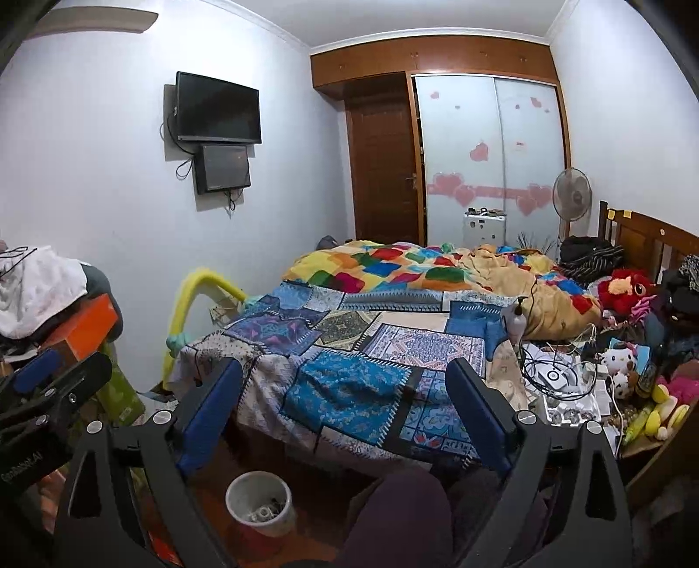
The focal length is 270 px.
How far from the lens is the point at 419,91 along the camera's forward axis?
1948 mm

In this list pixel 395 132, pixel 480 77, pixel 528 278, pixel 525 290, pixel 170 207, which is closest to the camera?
pixel 525 290

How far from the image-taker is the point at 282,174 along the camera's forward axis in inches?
80.30

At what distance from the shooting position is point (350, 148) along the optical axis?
3.01 m

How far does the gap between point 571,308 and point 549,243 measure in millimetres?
1806

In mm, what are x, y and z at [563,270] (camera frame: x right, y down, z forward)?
(1261, -107, 1142)

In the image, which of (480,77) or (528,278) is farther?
(480,77)

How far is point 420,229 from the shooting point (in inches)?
97.91

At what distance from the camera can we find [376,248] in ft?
5.03

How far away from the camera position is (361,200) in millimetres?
3227

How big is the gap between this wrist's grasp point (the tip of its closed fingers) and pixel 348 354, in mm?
572

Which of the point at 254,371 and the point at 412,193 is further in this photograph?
the point at 412,193

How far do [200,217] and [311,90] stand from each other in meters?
1.96

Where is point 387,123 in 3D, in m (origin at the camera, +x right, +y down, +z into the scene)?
(0.549, -1.959, 2.712)

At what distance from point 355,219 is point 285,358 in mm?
2916

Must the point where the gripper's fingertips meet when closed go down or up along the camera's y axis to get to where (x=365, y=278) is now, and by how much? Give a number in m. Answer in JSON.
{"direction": "up", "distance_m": 0.082}

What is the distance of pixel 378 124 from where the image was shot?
276.2 centimetres

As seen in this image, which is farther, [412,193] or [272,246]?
[412,193]

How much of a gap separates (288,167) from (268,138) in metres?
0.34

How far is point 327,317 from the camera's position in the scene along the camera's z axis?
2.957 feet

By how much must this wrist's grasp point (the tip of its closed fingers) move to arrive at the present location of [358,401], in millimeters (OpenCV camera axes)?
(37, 217, 446)

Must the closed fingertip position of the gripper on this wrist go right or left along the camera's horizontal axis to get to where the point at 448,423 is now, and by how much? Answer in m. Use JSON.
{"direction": "right", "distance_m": 0.224}

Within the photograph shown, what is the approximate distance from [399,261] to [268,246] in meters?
1.10

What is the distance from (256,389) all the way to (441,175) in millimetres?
2346

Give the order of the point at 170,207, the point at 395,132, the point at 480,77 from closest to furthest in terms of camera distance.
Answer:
1. the point at 170,207
2. the point at 480,77
3. the point at 395,132

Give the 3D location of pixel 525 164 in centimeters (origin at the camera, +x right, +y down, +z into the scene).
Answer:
(168.9, -114.3, 184.8)

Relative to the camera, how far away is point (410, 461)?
47.4 cm
